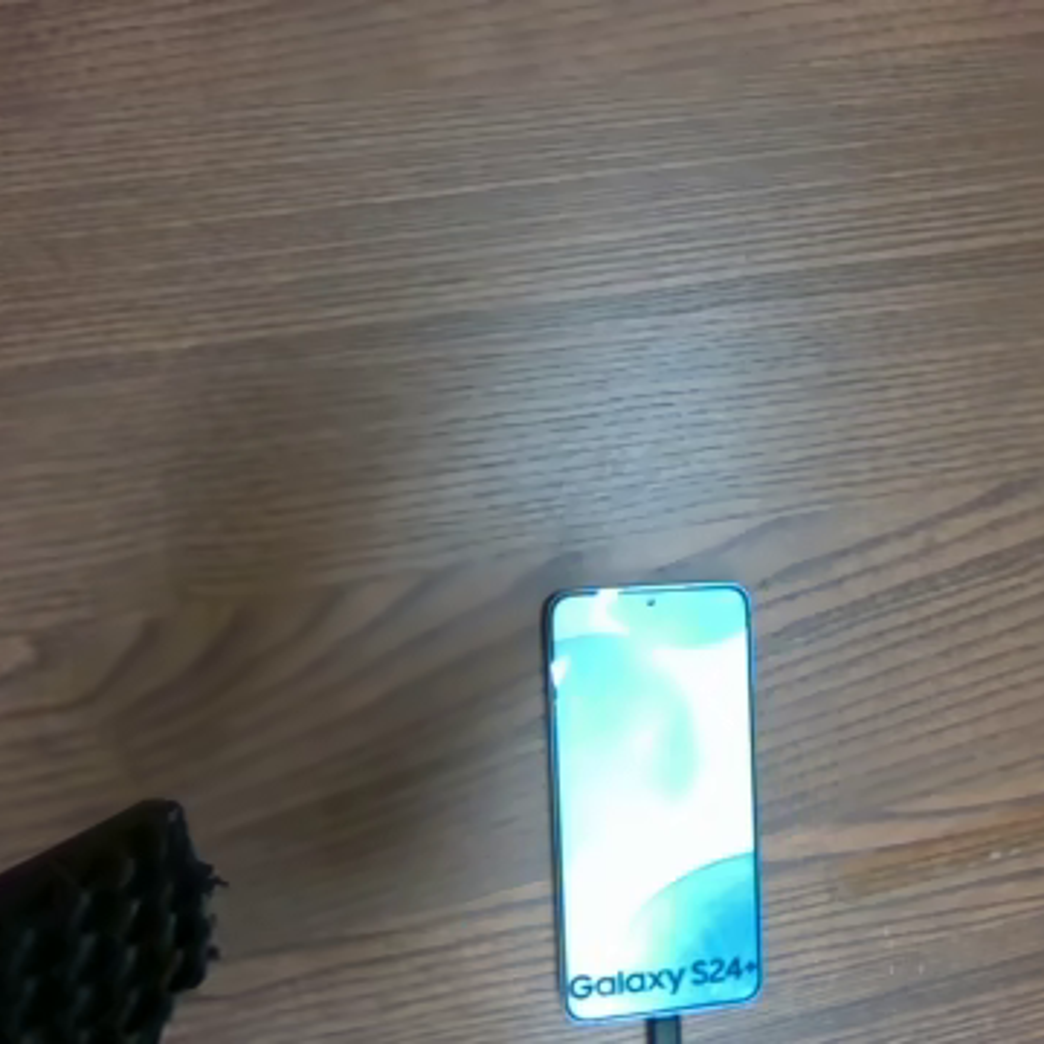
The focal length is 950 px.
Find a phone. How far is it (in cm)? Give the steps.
Position in the image: (677, 868)
Opposite edges: (553, 816), (756, 811)
Span in pixels = sqrt((756 - 553)^2 + (816 - 811)^2) = 203 px
Actual span: about 7.5 cm
Distance = focal length * actual span / span in pixels = 950 * 7.5 / 203 = 35.1 cm
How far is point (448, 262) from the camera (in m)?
0.338
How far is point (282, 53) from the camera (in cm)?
32.7
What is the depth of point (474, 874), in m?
0.340
